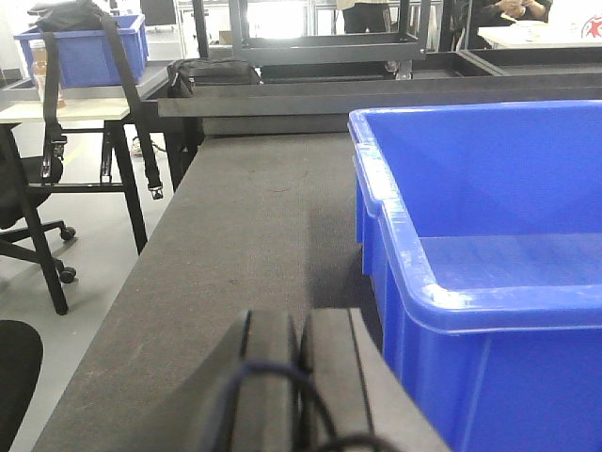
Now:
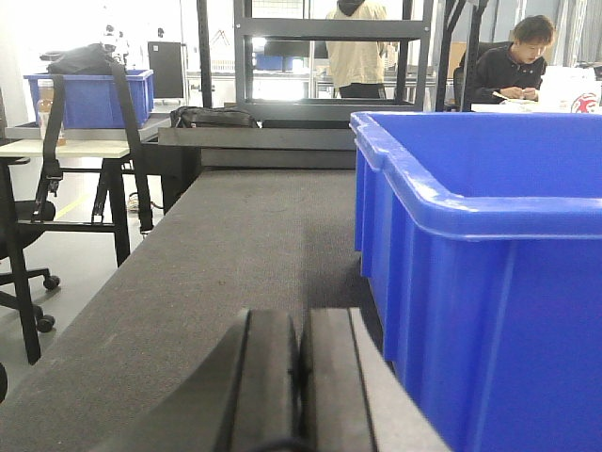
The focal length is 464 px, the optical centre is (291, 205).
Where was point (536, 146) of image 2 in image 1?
[532, 137]
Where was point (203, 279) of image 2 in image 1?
[216, 277]
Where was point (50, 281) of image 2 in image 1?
[66, 232]
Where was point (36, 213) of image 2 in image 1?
[45, 176]
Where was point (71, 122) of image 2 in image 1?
[68, 81]
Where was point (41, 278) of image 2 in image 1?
[57, 230]
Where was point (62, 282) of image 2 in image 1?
[78, 232]
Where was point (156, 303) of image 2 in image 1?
[175, 307]
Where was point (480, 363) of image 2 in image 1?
[462, 411]
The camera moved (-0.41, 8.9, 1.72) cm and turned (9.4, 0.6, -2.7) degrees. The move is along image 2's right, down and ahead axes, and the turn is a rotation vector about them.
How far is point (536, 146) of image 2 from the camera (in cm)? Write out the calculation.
In image 1: (532, 137)
Lens distortion: small
Corrected for the turn = (532, 137) rotated by (-9.4, -0.6, 2.7) degrees = (525, 225)
Shift in y = 225 - 146 = 79 px
Pixels from centre = 225 - 205 = 20 px
Depth = (focal length * move down - pixels from centre * move ahead) / shift = (464 * 8.9 - 20 * 1.72) / 79 = (4129.6 - 34.4) / 79 = 4095.2 / 79 = 51.8 cm
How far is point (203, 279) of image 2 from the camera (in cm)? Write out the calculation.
In image 1: (216, 277)
Lens distortion: small
Corrected for the turn = (216, 277) rotated by (-9.4, -0.6, 2.7) degrees = (203, 354)
Shift in y = 354 - 279 = 75 px
Pixels from centre = 354 - 205 = 149 px
Depth = (focal length * move down - pixels from centre * move ahead) / shift = (464 * 8.9 - 149 * 1.72) / 75 = (4129.6 - 256.28) / 75 = 3873.32 / 75 = 51.6 cm
